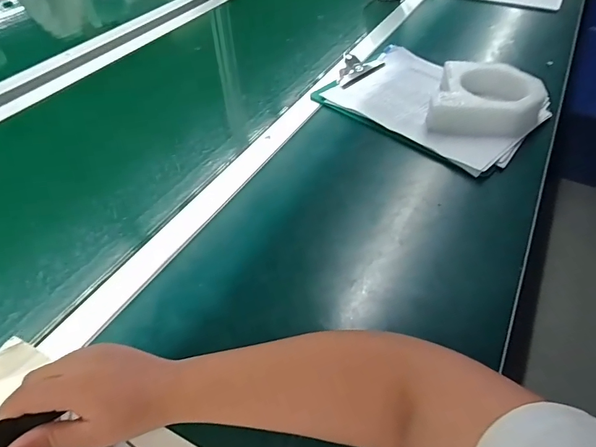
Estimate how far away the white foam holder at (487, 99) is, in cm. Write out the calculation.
Endpoints: (432, 96), (547, 101)
Real span: about 17.3 cm
Span in the image = sqrt((547 - 432)^2 + (101 - 96)^2) = 115 px
Focal length: about 400 px
Distance = focal length * real span / span in the image = 400 * 17.3 / 115 = 60.2 cm
